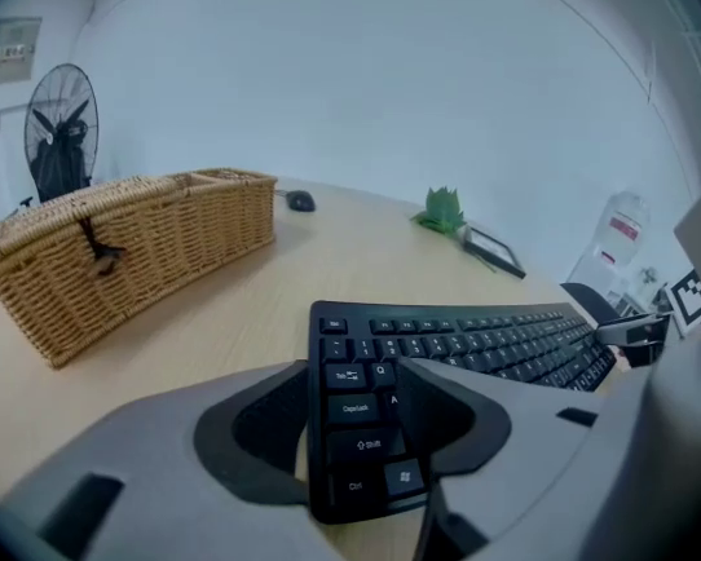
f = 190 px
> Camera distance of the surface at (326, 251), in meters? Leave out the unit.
0.273
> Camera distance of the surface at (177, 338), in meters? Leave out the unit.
0.119
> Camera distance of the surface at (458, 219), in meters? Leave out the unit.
0.469
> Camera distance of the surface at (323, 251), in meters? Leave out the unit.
0.272
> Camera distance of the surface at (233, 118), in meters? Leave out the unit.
0.577
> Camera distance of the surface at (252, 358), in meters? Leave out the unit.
0.127
